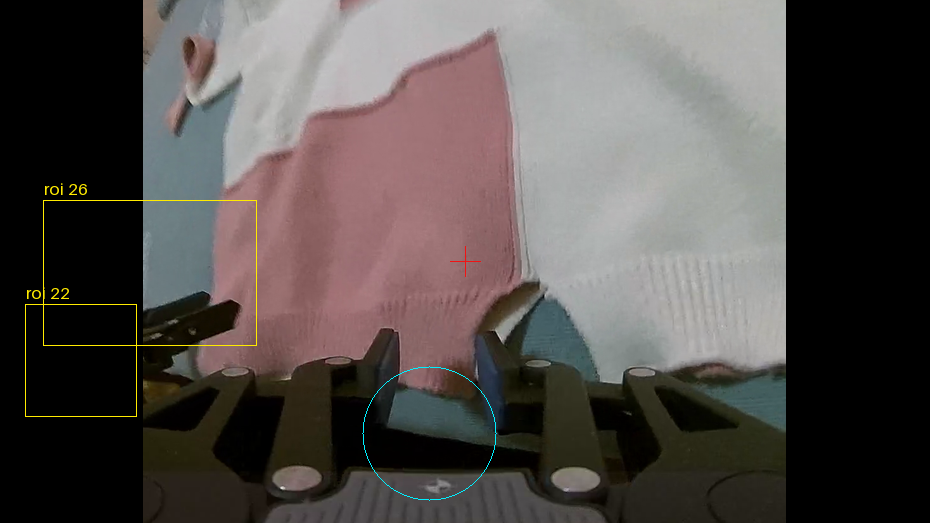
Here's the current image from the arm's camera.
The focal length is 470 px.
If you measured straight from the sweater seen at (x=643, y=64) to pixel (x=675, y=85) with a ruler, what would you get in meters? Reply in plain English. In the real scene, the sweater seen at (x=643, y=64) and pixel (x=675, y=85) are separated by 0.016 m, point to point.
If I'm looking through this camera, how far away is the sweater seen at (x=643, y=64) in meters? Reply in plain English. Along the camera's viewing axis, the sweater seen at (x=643, y=64) is 0.155 m out.
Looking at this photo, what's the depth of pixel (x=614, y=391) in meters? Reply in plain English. Measured from the camera, pixel (x=614, y=391) is 0.095 m away.
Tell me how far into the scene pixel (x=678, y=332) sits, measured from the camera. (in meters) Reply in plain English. Along the camera's viewing axis, pixel (x=678, y=332) is 0.139 m out.
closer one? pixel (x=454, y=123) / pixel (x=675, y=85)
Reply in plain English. Weighing pixel (x=454, y=123) against pixel (x=675, y=85) for camera distance, the nearer is pixel (x=675, y=85).
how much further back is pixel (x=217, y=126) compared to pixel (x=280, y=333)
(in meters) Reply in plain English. The front-to-back separation from pixel (x=280, y=333) back to pixel (x=217, y=126) is 0.174 m.
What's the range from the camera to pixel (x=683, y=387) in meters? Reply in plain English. In camera coordinates, pixel (x=683, y=387) has a depth of 0.087 m.
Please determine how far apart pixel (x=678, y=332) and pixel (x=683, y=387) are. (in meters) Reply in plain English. The distance separating pixel (x=678, y=332) and pixel (x=683, y=387) is roughly 0.057 m.
